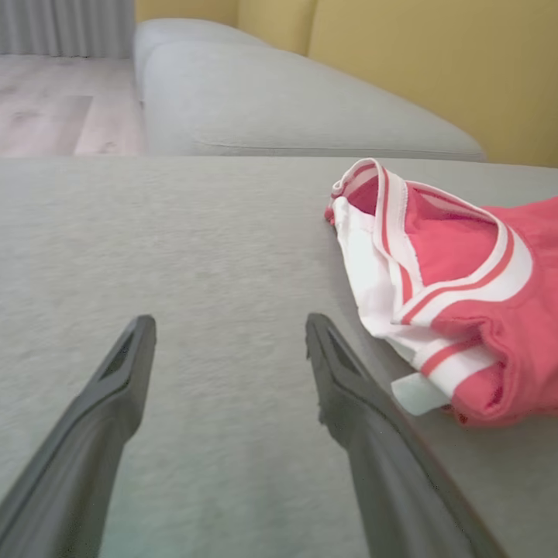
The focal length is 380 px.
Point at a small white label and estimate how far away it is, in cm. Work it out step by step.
Location: (418, 392)
Endpoints: (412, 374), (427, 412)
Size in the image = √((427 − 412)² + (412 − 374)²) = 41 px
Physical size ≈ 1.5 cm
Distance = focal length × physical size ÷ size in the image = 380 × 1.5 ÷ 41 = 13.9 cm
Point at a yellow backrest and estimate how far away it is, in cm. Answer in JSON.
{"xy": [507, 69], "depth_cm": 65.4}
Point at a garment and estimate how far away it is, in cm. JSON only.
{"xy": [507, 294], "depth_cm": 14.7}
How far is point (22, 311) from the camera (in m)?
0.170
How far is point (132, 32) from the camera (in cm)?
291.5
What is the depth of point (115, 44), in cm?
294.9
